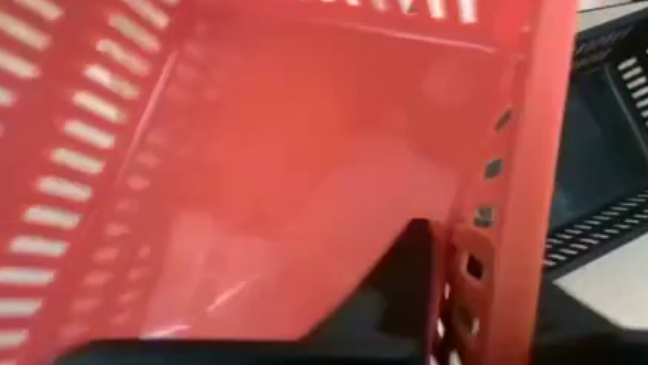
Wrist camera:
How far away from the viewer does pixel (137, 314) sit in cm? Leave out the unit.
15.0
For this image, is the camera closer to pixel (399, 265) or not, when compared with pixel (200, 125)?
yes
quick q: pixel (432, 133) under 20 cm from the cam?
yes
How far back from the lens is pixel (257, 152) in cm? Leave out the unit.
14.5
